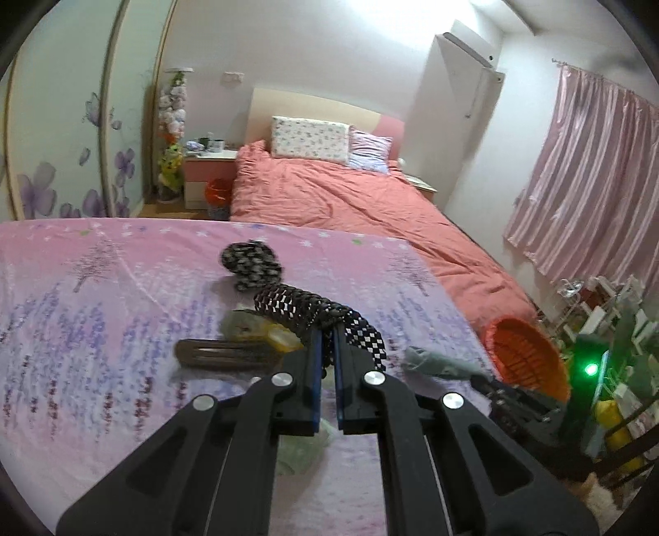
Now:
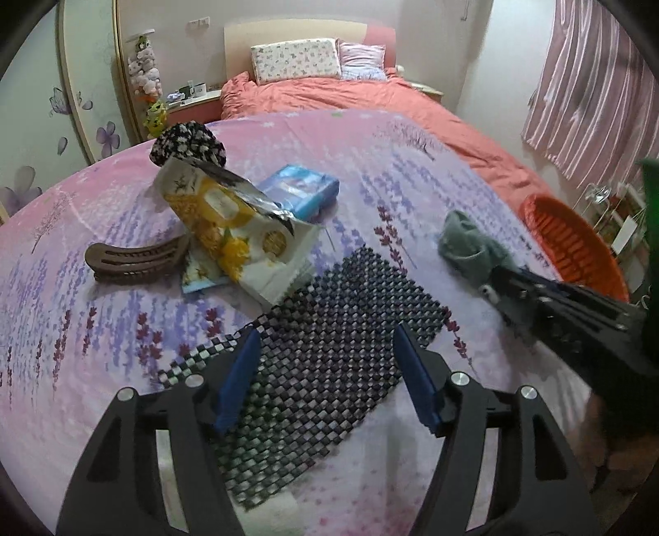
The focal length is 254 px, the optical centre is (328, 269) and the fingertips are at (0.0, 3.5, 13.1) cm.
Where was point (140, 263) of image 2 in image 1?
[232, 360]
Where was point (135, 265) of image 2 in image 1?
[227, 362]
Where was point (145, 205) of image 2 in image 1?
[214, 301]
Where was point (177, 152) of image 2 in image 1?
[252, 271]
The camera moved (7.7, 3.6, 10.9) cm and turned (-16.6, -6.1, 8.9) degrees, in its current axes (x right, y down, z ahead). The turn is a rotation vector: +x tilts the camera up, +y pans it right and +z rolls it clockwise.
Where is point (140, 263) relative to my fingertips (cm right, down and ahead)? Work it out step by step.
Match in image 1: (232, 360)
Lens distortion: too large to triangulate
Depth by eye ≈ 14.7 cm
Right of the camera ≈ -13.7 cm
Down from the camera ≈ -0.4 cm
Offset = (right, down, depth) - fingertips = (-13.7, -0.4, 14.7) - (0.0, 3.5, 13.1) = (-13.7, -3.9, 1.6) cm
Between the fingers? no
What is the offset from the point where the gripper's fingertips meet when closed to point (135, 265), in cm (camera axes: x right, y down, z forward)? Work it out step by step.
Match in image 1: (227, 362)
Lens distortion: too large to triangulate
Depth by eye ≈ 14.6 cm
Right of the camera ≈ -14.1 cm
Down from the camera ≈ -0.3 cm
Offset = (right, down, depth) - fingertips = (-14.1, -0.3, 14.6) - (0.0, 3.5, 13.1) = (-14.1, -3.8, 1.5) cm
Between the fingers? no
